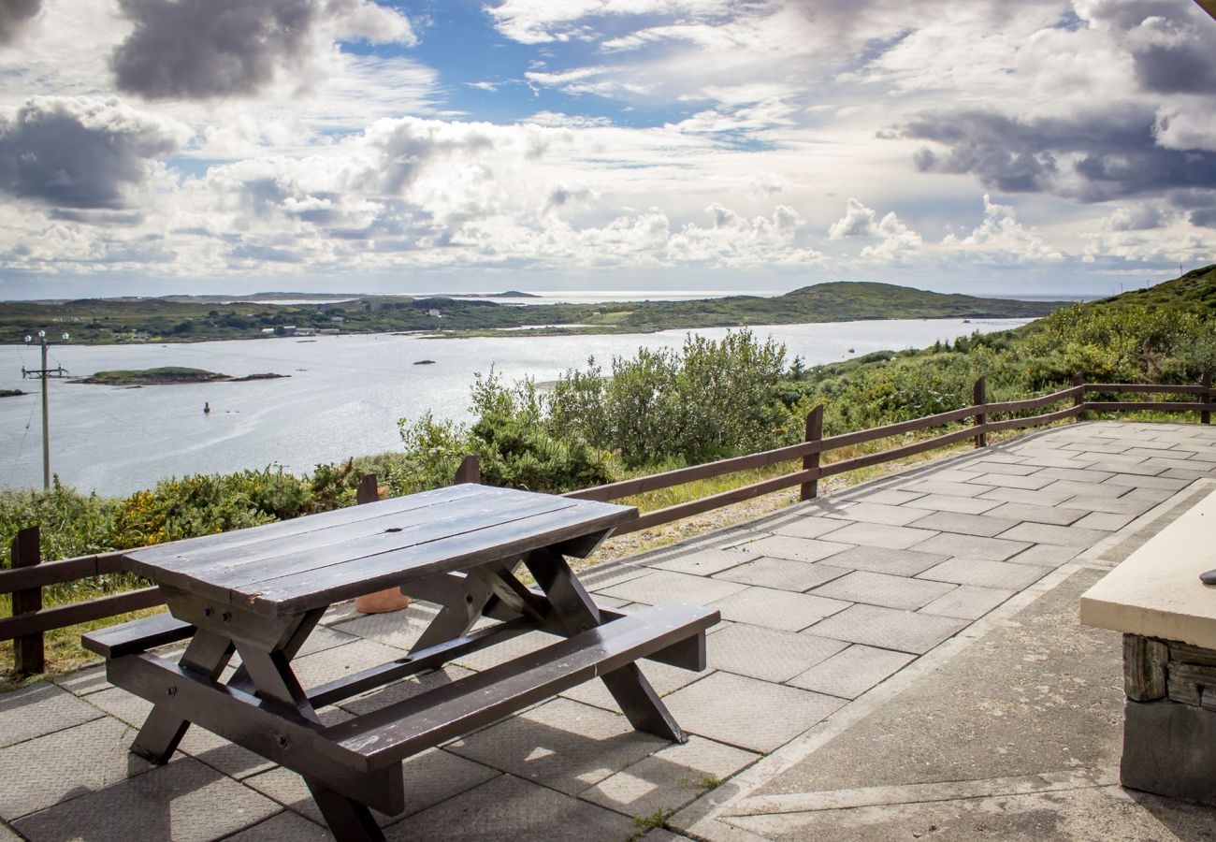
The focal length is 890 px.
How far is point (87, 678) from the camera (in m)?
4.039
